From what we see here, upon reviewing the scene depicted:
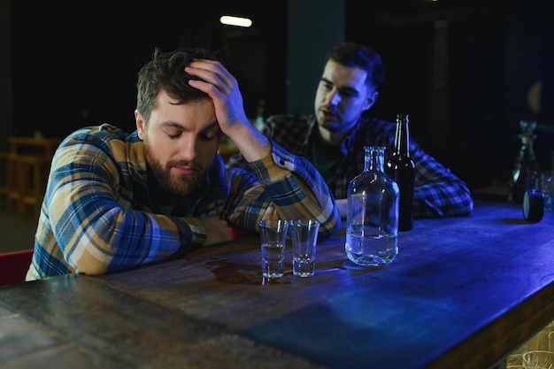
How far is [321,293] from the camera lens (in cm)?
110

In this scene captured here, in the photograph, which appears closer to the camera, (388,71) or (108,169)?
(108,169)

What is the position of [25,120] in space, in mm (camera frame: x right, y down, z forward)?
(-3407, -862, 7469)

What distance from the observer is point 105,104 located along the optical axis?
7875 mm

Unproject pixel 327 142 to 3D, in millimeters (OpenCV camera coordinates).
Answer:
(253, -211, 2740)

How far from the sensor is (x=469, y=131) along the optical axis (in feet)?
15.3

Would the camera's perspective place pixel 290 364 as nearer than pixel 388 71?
Yes

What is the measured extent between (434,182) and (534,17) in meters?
2.65

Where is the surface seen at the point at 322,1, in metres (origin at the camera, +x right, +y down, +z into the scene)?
(0.40, -1.60, 4.81)

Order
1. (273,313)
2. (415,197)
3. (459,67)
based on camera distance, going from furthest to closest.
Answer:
(459,67) > (415,197) > (273,313)

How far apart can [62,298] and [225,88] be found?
72 cm

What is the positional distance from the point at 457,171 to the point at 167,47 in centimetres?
524

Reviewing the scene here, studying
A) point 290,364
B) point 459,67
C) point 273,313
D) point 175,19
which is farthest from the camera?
point 175,19

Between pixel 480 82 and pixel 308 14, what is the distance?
1594mm

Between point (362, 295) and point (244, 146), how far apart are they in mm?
601

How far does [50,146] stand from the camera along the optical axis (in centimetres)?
629

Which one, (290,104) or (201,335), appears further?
(290,104)

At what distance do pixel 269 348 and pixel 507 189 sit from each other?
2240 mm

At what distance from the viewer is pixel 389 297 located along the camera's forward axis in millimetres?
1072

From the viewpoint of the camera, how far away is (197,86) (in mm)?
1458

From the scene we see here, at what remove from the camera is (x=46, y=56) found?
24.6 feet

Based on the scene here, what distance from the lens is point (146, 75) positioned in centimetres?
157

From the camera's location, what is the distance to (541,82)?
4172 millimetres
